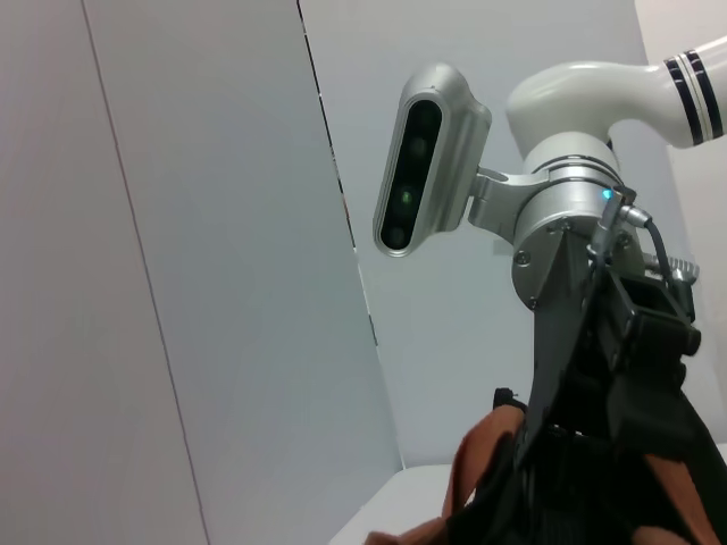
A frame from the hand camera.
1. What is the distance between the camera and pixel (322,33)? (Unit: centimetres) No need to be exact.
94 cm.
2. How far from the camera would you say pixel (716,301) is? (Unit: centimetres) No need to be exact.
83 cm.
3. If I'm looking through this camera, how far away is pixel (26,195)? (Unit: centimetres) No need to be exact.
48 cm.
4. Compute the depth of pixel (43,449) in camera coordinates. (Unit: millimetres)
456 mm.
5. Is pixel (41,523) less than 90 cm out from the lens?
Yes.
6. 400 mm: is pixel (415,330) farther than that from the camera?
Yes.
